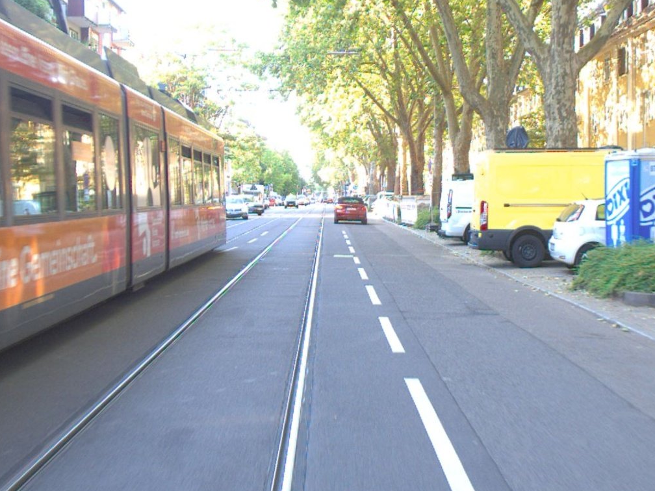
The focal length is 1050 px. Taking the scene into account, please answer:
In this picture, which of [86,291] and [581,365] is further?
[86,291]

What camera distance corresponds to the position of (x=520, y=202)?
23.1 meters

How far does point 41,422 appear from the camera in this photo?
7.48m

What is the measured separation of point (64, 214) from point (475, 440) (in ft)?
17.7

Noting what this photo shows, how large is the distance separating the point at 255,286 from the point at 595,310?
622 cm

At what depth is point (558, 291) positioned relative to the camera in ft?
56.3

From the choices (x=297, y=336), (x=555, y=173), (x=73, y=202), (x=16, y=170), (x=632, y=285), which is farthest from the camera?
(x=555, y=173)

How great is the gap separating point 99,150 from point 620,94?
52603 millimetres

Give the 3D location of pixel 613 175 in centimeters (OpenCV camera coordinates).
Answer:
(531, -125, 1930)

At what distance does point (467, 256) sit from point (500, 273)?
5588mm

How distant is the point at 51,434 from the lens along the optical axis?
7.12m

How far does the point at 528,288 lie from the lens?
18.3 meters

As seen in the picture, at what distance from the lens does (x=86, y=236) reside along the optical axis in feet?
37.9

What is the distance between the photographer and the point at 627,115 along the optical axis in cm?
5949

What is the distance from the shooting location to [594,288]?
16.3 m

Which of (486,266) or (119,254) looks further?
(486,266)

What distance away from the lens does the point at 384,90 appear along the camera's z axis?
245 feet

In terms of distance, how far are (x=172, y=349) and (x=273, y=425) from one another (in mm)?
3862

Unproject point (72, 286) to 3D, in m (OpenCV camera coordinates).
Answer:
(-2.63, 0.40, 10.92)

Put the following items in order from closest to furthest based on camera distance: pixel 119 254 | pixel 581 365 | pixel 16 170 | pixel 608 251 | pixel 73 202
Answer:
pixel 16 170
pixel 581 365
pixel 73 202
pixel 119 254
pixel 608 251

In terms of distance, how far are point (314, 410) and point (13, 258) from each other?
2.99 metres

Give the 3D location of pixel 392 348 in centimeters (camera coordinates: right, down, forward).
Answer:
(67, 100, 1069)

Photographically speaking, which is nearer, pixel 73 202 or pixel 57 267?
pixel 57 267
